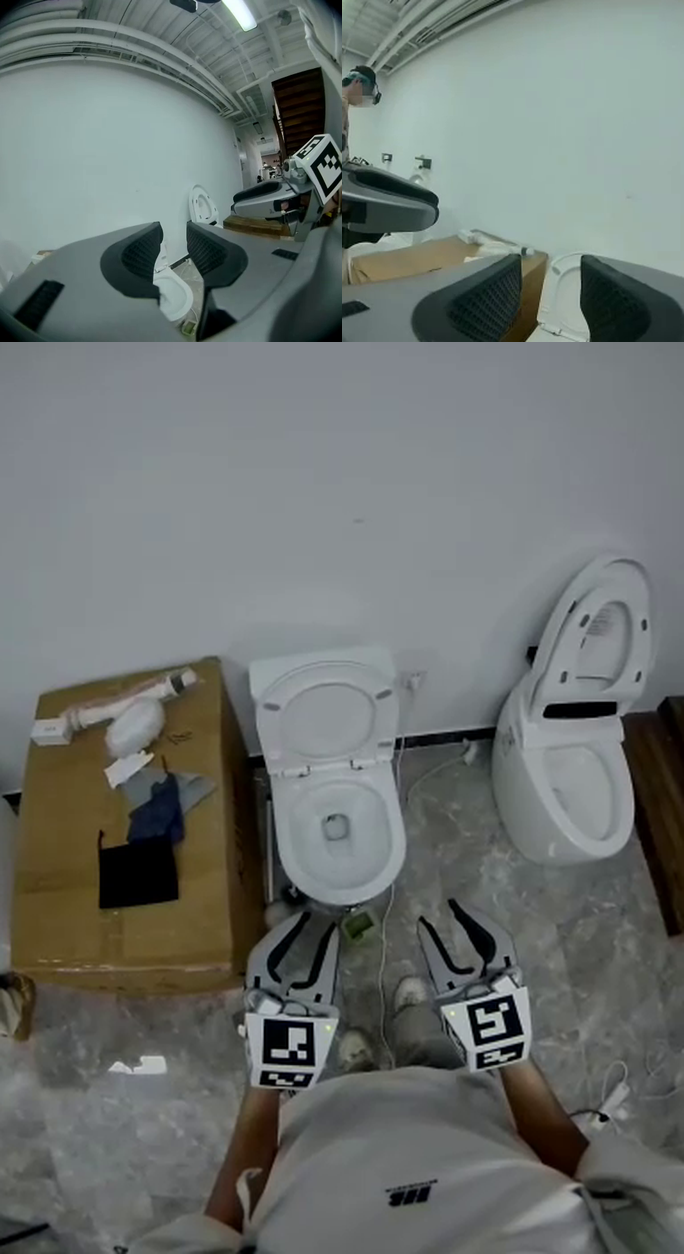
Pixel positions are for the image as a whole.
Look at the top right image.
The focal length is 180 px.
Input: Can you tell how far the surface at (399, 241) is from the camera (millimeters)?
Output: 1386
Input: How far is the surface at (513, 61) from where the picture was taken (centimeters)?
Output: 125.6
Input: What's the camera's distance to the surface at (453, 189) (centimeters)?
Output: 151.9
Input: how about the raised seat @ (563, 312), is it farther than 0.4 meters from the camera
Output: yes
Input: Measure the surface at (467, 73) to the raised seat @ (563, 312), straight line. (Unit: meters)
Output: 1.893
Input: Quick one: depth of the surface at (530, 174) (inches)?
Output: 43.1
